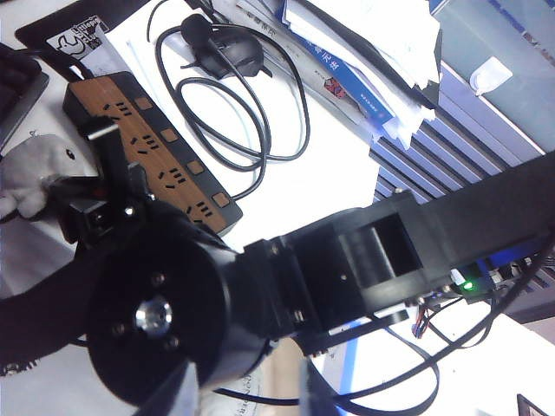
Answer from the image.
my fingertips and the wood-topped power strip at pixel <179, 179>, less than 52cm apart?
yes
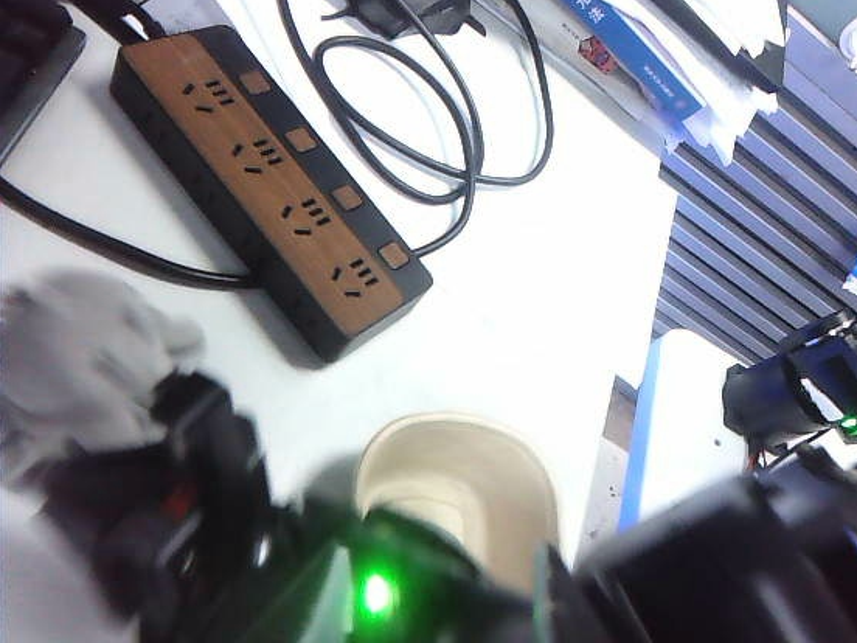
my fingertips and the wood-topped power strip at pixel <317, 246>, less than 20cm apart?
no
